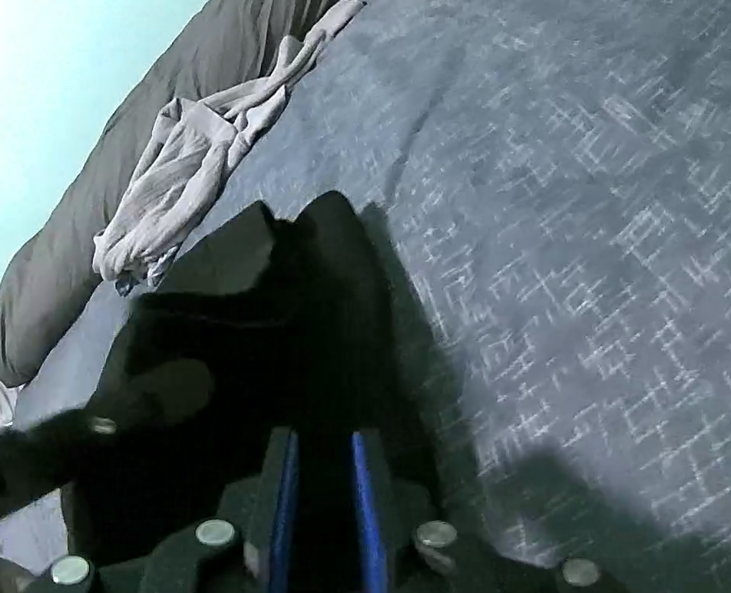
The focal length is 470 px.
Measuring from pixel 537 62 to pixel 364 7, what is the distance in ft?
1.506

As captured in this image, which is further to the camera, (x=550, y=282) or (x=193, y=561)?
(x=550, y=282)

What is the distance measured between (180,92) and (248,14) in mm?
194

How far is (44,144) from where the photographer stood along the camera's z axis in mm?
975

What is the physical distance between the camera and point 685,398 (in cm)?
12.2

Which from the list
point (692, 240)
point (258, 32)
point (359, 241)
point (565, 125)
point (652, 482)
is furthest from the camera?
point (258, 32)

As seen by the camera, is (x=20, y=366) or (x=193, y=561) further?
(x=20, y=366)

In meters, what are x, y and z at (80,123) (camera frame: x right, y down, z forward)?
(-0.695, -0.446, 0.969)

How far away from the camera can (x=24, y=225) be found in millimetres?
1095

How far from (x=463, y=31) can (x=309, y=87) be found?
0.286 m

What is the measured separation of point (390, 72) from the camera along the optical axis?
1.371 ft

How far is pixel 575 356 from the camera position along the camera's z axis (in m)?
0.162

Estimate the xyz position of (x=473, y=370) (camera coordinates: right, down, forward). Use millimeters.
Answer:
(46, 31, 197)

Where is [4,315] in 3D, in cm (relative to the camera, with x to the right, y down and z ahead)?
(-99.3, 3.8, 103.6)

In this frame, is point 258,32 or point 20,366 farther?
point 20,366

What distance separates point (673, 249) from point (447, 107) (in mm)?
208

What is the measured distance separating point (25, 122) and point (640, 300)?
1.311 m

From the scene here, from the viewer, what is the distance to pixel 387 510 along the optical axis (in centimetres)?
8.7

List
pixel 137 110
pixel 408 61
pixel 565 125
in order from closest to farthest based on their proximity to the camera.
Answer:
1. pixel 565 125
2. pixel 408 61
3. pixel 137 110

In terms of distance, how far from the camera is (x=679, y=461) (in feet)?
0.374

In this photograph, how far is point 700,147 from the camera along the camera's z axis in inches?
5.88

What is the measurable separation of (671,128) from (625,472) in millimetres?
142

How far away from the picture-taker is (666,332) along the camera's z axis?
0.137 meters
